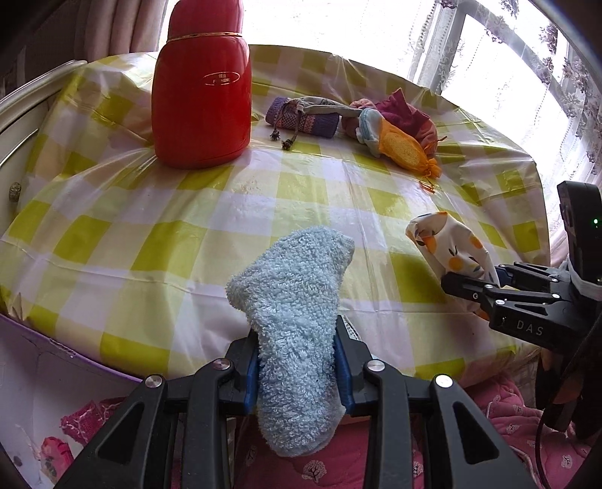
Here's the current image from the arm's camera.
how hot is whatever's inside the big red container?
Can't tell the temperature of its contents from a photo.

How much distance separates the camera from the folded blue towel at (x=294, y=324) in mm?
95 mm

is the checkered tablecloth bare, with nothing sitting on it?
no, several things on it

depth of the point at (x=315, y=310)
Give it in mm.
103 mm

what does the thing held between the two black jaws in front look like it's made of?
fluffy terry-like cloth

